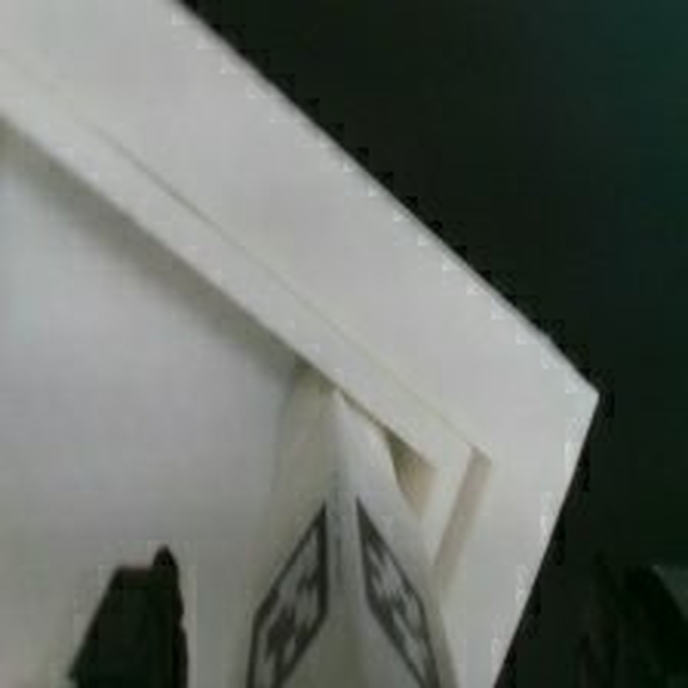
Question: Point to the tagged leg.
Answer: column 345, row 585

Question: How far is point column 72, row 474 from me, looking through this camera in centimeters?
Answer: 13.9

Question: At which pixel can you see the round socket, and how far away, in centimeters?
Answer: not in this picture

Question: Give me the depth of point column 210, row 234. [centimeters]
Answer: 10.6

